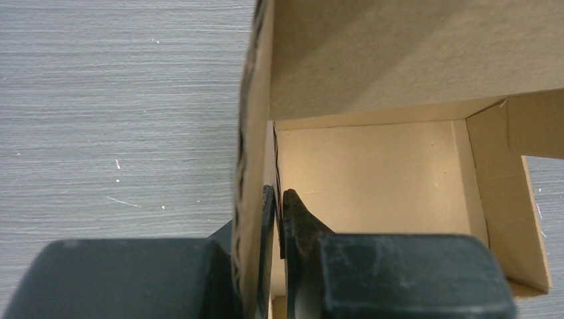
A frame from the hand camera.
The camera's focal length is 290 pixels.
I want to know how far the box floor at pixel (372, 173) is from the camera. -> 32.3 centimeters.
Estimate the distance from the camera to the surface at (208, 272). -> 3.7 centimeters.
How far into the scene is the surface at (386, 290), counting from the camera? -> 3.0 centimeters.
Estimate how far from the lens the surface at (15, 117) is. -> 30.1 centimeters.
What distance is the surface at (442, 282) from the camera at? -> 3.1 centimeters.
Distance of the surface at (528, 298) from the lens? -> 26.0 centimeters.
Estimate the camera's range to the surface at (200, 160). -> 31.1 centimeters.
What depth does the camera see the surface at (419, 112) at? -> 31.4 centimeters.
